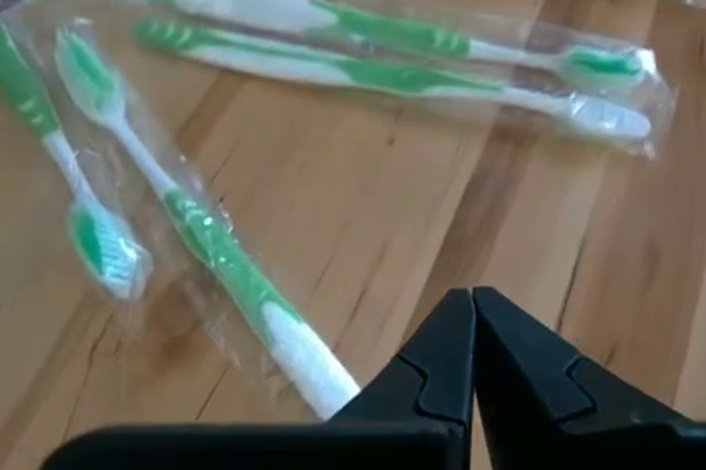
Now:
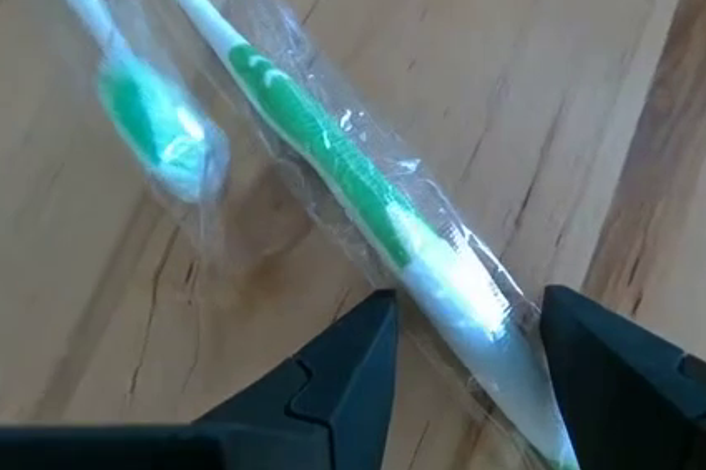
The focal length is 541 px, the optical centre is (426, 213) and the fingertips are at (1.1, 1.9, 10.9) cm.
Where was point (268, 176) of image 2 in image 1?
[175, 284]
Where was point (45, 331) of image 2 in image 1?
[7, 388]
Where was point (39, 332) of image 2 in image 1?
[1, 390]
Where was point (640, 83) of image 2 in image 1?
[443, 223]
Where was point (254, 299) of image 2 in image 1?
[162, 367]
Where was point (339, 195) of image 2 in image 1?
[233, 296]
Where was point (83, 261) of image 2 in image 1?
[42, 339]
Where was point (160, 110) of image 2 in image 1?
[108, 238]
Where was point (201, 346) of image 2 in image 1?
[121, 398]
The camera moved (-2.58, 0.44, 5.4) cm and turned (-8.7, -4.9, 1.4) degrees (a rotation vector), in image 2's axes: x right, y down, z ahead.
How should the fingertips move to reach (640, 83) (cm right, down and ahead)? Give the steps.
Match in image 1: (443, 223)
Lens distortion: small
Corrected for the turn = (443, 223) rotated by (8.7, 4.9, -1.4) degrees = (489, 139)
Shift in x = 489 − 640 = -151 px
Pixels from centre = 489 − 426 = 63 px
Depth = (focal length × move right − pixels from centre × move ahead) / shift = (541 × (-2.58) − 63 × 5.4) / (-151) = (-1395.78 − 340.2) / (-151) = -1735.98 / (-151) = 11.5 cm
Right of the camera = (x − centre x) × depth / focal length = (640 − 426) × 11.5 / 541 = 4.5 cm
Down from the camera = (y − centre y) × depth / focal length = (83 − 213) × 11.5 / 541 = -2.8 cm
From the fingertips = (right, down, depth) − fingertips = (4.5, -2.8, 11.5) − (1.1, 1.9, 10.9) = (3.4, -4.7, 0.6) cm
Between the fingers? no
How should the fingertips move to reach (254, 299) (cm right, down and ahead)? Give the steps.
Match in image 1: (162, 367)
Lens distortion: small, but the shift is too small to rely on once the turn is undone
Depth ≈ 10.4 cm
Right of the camera = (x − centre x) × depth / focal length = (254 − 426) × 10.4 / 541 = -3.3 cm
Down from the camera = (y − centre y) × depth / focal length = (299 − 213) × 10.4 / 541 = 1.7 cm
From the fingertips = (right, down, depth) − fingertips = (-3.3, 1.7, 10.4) − (1.1, 1.9, 10.9) = (-4.4, -0.2, -0.5) cm
Between the fingers? maybe
